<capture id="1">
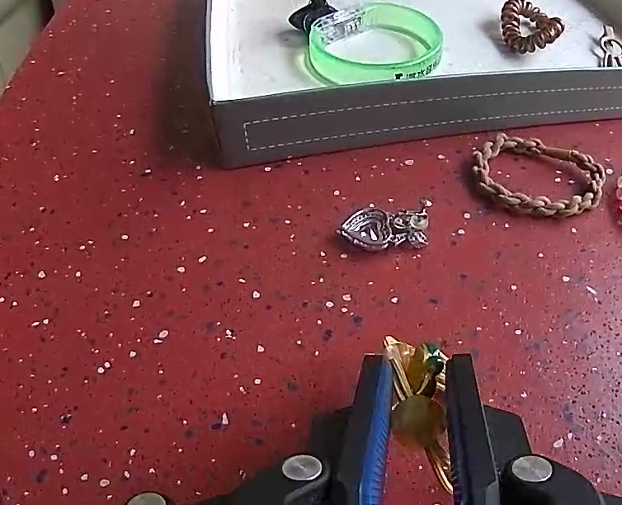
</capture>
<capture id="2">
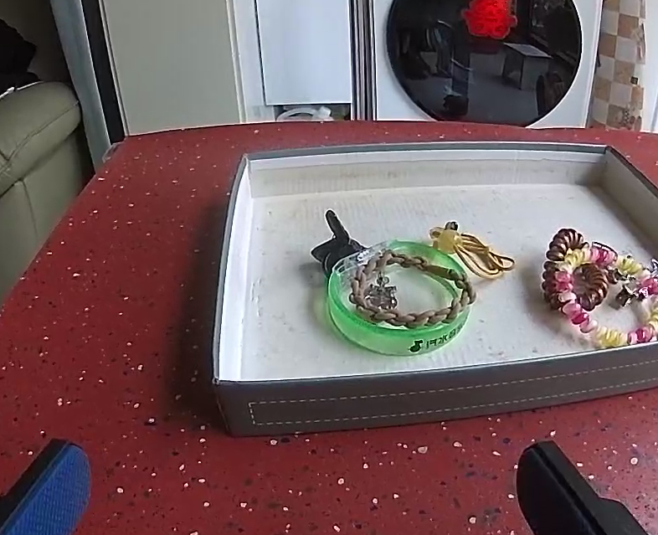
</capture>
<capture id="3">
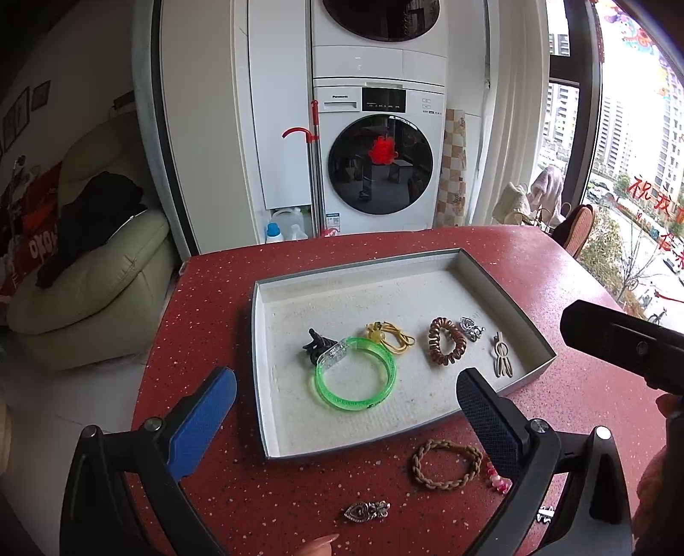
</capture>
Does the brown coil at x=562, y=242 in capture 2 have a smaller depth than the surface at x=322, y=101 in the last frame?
Yep
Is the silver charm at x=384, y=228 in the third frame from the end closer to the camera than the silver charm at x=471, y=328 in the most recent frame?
Yep
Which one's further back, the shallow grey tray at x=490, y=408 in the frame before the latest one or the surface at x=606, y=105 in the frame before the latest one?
surface at x=606, y=105 in the frame before the latest one
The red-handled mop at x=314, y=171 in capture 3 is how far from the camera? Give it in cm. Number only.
91.5
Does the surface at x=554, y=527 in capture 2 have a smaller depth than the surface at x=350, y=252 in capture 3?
Yep
